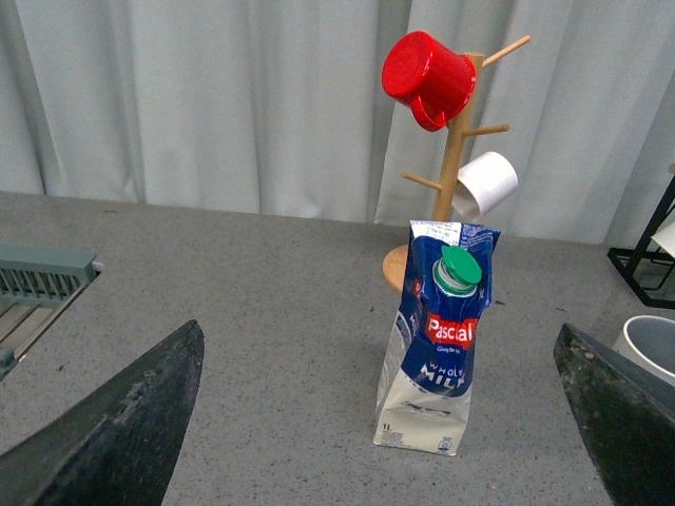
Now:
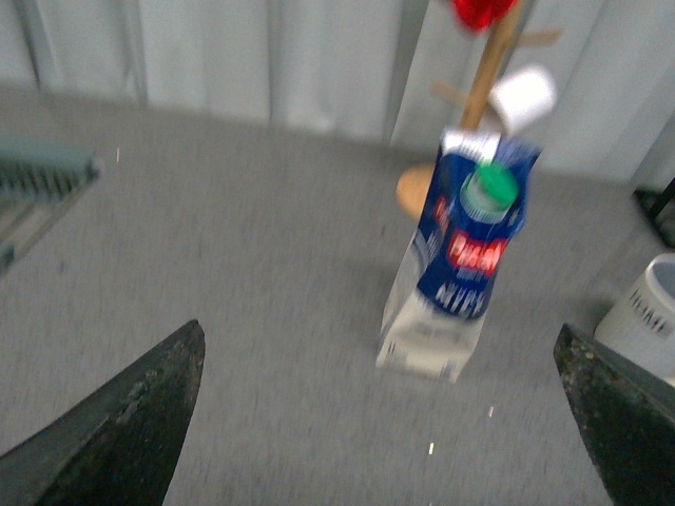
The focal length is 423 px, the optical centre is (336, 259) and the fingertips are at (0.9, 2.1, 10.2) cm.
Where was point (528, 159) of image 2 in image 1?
[489, 242]
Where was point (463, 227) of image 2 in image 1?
[437, 307]
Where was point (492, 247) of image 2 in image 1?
[465, 324]
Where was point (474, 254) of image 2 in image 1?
[449, 332]
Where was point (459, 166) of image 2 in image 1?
[427, 252]
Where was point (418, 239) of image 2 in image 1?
[400, 319]
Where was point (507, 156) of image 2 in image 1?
[471, 240]
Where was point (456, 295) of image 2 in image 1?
[439, 372]
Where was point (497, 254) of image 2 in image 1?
[470, 332]
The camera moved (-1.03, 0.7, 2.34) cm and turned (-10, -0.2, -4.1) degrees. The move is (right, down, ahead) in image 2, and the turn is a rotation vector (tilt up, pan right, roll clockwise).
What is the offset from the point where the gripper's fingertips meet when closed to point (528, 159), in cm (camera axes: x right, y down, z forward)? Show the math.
Match in image 1: (489, 242)
Lens distortion: small
Without the rotation = (489, 242) rotated by (10, 0.2, 4.1) degrees = (497, 178)
Shift in x = 497 - 528 = -31 px
Pixels from centre = 497 - 336 = 161 px
Depth = (focal length * move right - pixels from centre * move ahead) / shift = (423 * (-1.03) - 161 * 2.34) / (-31) = (-435.69 - 376.74) / (-31) = -812.43 / (-31) = 26.2 cm
Right of the camera ~ 12.0 cm
Down from the camera ~ -6.3 cm
From the fingertips = (right, down, depth) - fingertips = (12.0, -6.3, 26.2) - (0.9, 2.1, 10.2) = (11.1, -8.4, 16.0) cm
Would the fingertips close on that exact spot? no
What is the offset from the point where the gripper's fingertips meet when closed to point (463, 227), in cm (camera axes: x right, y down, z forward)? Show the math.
Match in image 1: (437, 307)
Lens distortion: small
Without the rotation = (437, 307) rotated by (10, 0.2, 4.1) degrees = (437, 240)
Shift in x = 437 - 463 = -26 px
Pixels from centre = 437 - 336 = 101 px
Depth = (focal length * move right - pixels from centre * move ahead) / shift = (423 * (-1.03) - 101 * 2.34) / (-26) = (-435.69 - 236.34) / (-26) = -672.03 / (-26) = 25.8 cm
Right of the camera = (x - centre x) * depth / focal length = (463 - 336) * 25.8 / 423 = 7.7 cm
Down from the camera = (y - centre y) * depth / focal length = (227 - 259) * 25.8 / 423 = -2.0 cm
From the fingertips = (right, down, depth) - fingertips = (7.7, -2.0, 25.8) - (0.9, 2.1, 10.2) = (6.8, -4.1, 15.6) cm
Would the fingertips close on that exact spot? no
